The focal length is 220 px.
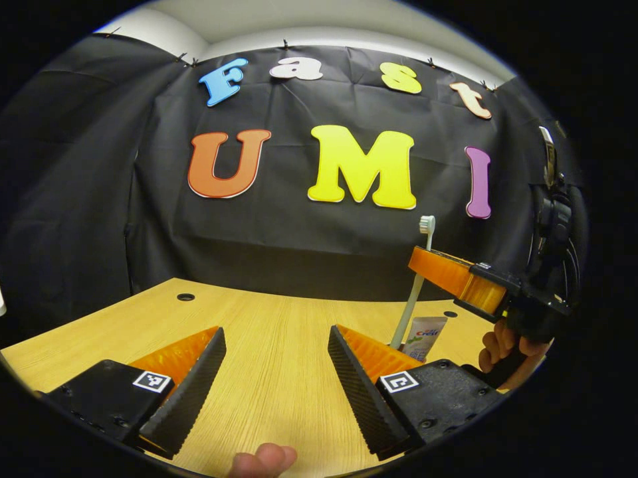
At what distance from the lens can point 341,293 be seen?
655 millimetres

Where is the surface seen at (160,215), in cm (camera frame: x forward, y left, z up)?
(55.5, 51.7, 9.5)

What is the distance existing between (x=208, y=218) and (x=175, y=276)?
268 millimetres

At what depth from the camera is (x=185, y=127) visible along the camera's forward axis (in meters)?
0.56

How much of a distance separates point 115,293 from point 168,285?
240mm

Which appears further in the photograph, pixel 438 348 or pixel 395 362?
pixel 438 348

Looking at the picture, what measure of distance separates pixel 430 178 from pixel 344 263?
0.44m

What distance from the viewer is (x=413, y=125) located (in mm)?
617

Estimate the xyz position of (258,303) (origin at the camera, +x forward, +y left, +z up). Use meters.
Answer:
(0.519, 0.156, -0.195)

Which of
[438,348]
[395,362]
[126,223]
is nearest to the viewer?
[395,362]

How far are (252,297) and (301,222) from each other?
0.29 metres

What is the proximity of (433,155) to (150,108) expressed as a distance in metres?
1.08

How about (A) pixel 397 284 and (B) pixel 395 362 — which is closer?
(B) pixel 395 362

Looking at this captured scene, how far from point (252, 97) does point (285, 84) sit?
14.2cm

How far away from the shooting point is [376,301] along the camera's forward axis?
66.7cm

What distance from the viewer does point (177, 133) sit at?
54.6 cm

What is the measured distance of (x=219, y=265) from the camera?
614 millimetres

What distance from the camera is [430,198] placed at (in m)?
0.63

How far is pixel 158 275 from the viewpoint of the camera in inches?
22.77

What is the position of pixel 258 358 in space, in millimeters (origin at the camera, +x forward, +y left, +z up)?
(288, 91, -224)

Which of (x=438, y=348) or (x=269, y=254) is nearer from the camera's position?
(x=438, y=348)

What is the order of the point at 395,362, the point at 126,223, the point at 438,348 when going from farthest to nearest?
the point at 126,223, the point at 438,348, the point at 395,362

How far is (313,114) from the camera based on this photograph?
0.60 m
